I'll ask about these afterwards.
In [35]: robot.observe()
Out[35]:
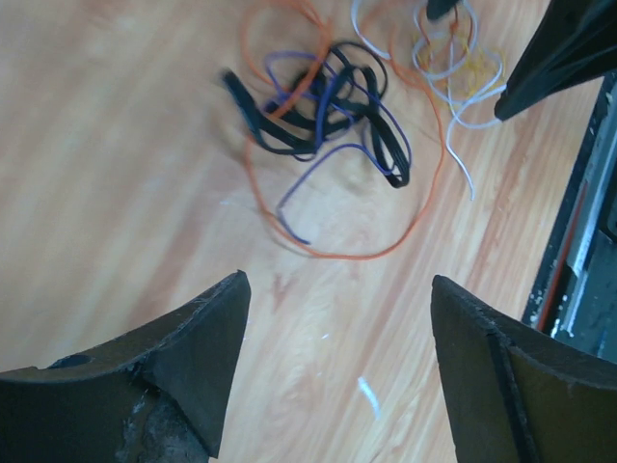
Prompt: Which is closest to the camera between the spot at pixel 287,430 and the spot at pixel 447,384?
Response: The spot at pixel 447,384

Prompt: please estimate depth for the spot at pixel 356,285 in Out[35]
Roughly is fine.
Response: About 11 in

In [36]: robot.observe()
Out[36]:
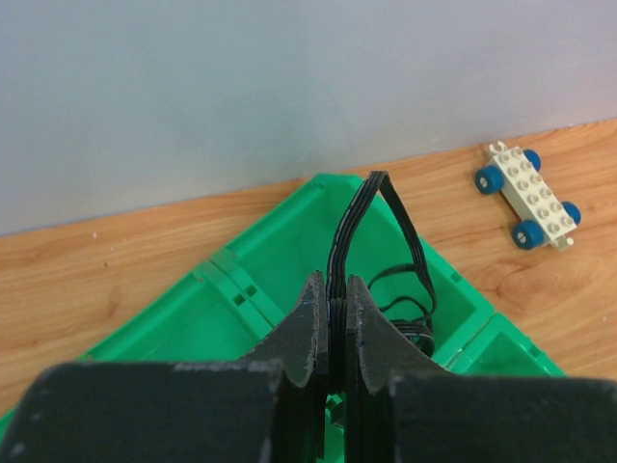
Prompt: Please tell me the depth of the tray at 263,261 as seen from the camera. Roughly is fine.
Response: About 14 in

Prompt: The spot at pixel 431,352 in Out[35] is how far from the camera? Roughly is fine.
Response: About 12 in

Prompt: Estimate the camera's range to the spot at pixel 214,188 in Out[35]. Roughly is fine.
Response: About 10 in

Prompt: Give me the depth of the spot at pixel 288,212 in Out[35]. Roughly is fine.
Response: About 10 in

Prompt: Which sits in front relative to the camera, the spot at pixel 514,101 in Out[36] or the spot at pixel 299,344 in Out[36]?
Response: The spot at pixel 299,344 in Out[36]

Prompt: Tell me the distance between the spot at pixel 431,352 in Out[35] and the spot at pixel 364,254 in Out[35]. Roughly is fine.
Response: About 4 in

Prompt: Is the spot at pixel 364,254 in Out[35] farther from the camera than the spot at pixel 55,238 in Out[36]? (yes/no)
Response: No

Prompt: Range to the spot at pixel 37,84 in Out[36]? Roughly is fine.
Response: About 9 in

